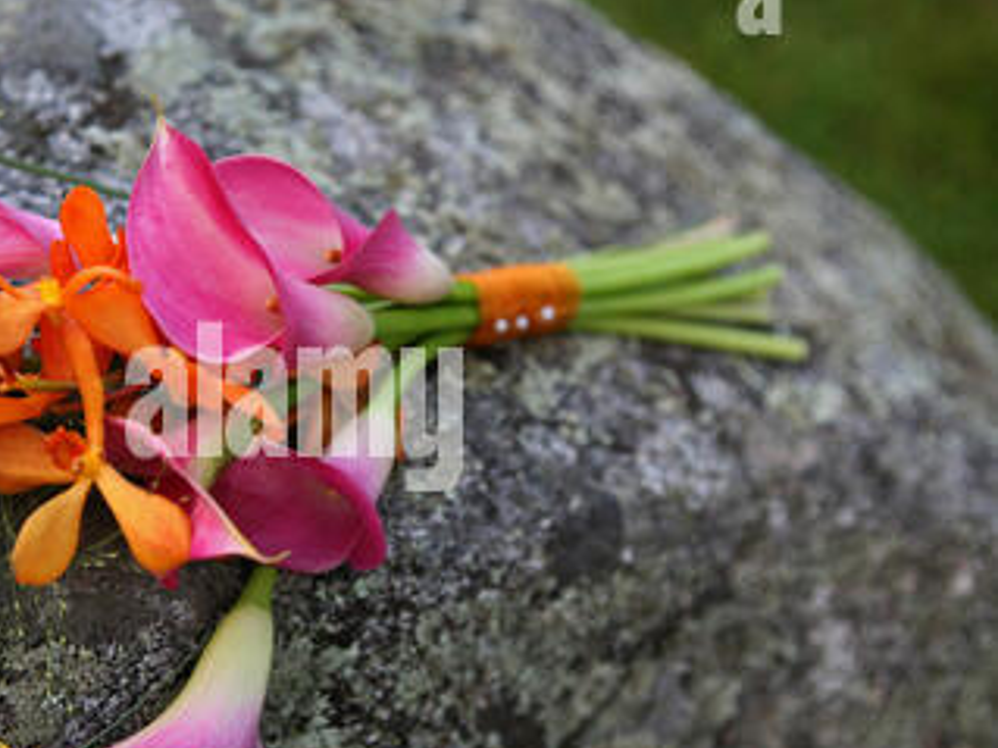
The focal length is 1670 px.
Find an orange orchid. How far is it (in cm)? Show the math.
Position in the image: (79, 477)
Edges: (48, 317), (154, 574)
Span in the image = √((154 - 48)² + (574 - 317)²) = 278 px
True span ≈ 7.8 cm
Distance = focal length · true span / span in the image = 1670 · 7.8 / 278 = 46.9 cm
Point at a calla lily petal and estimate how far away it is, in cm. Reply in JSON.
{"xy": [183, 730], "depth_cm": 48.5}
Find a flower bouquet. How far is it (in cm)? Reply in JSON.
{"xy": [164, 395], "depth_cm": 49.2}
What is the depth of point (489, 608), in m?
0.579
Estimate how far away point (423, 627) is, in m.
0.566
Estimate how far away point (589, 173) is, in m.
0.736
